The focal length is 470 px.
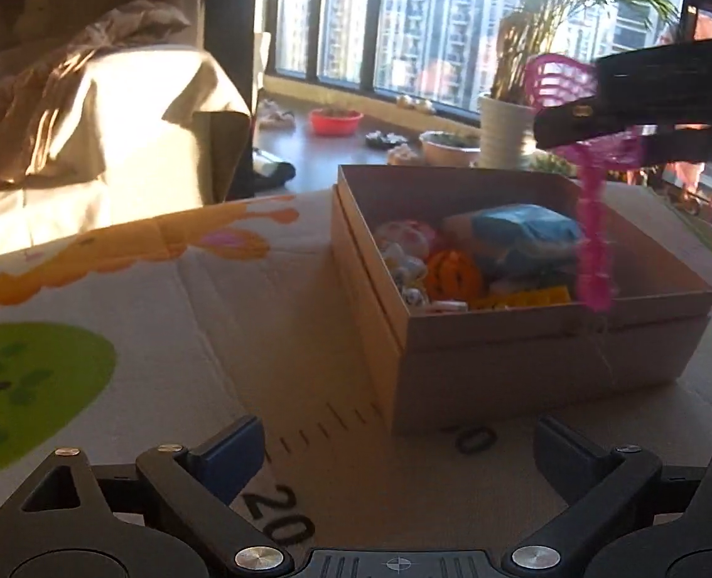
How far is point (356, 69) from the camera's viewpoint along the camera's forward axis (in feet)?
10.411

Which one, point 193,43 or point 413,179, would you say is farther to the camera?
point 193,43

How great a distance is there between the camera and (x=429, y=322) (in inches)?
7.13

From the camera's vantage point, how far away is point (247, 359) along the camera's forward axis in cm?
25.7

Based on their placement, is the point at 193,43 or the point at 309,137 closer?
the point at 193,43

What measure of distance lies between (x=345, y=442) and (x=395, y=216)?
19.8cm

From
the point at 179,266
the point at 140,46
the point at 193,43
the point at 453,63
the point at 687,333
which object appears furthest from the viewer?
the point at 453,63

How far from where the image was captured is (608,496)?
0.231 ft

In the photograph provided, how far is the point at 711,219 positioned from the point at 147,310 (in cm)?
209.1

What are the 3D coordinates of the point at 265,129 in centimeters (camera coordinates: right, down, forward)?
(-59.8, -104.0, 291.3)

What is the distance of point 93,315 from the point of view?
0.278m

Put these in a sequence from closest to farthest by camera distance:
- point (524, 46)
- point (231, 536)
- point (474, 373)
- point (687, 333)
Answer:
point (231, 536) → point (474, 373) → point (687, 333) → point (524, 46)

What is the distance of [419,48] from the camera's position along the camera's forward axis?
2758 millimetres

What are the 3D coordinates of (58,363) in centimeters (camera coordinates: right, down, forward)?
(-17.8, 4.2, 23.7)

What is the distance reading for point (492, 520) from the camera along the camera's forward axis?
0.175 meters

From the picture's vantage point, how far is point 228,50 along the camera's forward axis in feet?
4.043

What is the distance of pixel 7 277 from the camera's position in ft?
1.022

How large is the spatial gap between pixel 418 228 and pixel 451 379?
0.150m

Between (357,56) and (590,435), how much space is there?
3.407m

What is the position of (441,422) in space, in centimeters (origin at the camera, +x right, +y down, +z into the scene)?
(4.0, 6.3, 21.2)

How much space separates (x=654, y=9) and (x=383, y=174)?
2.014 m

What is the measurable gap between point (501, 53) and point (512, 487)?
208.6cm

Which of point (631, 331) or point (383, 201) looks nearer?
point (631, 331)
